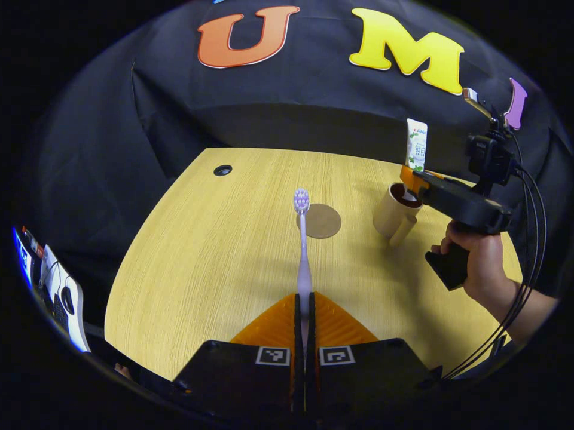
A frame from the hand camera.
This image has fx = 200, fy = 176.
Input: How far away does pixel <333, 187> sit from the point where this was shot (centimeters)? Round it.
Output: Approximately 44 cm.
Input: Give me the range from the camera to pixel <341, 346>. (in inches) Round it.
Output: That's 3 in.
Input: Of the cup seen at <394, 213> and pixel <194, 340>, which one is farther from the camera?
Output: The cup seen at <394, 213> is more distant.
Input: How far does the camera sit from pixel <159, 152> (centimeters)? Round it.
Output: Depth: 58 cm.
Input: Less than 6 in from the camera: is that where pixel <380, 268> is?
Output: nope
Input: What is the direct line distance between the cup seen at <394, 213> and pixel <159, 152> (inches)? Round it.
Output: 31 in or so.
